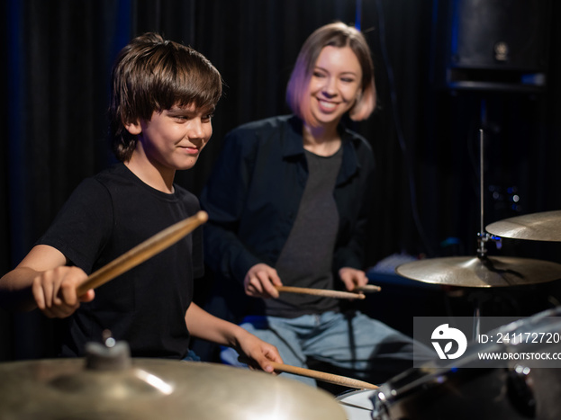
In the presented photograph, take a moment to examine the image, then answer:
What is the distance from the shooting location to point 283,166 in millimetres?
2090

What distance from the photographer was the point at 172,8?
2163 mm

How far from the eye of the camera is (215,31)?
2.34m

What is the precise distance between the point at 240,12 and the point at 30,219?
3.83 ft

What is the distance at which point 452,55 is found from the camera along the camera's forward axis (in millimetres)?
2761

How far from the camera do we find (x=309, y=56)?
2.11 m

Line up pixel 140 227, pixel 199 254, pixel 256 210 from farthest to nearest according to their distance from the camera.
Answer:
pixel 256 210, pixel 199 254, pixel 140 227

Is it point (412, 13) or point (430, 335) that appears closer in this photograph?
point (430, 335)

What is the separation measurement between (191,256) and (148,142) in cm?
31

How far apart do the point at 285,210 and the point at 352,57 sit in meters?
0.56

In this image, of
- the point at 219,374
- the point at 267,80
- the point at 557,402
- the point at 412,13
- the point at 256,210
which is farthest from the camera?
the point at 412,13

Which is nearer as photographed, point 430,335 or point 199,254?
point 199,254

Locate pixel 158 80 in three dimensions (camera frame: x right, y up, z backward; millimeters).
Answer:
(-264, 281, -1371)

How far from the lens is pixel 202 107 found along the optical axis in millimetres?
1418

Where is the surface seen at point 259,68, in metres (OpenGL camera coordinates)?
(-0.08, 0.57, -2.55)

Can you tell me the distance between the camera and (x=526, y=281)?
148cm

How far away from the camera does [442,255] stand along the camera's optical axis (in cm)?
288

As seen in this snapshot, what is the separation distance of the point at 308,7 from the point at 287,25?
0.64ft

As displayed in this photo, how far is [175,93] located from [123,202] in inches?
10.4

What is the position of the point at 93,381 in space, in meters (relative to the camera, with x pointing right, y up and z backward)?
(-0.20, -0.18, -0.67)

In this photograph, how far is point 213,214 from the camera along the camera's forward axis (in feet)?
6.65

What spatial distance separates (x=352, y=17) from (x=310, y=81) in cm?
111
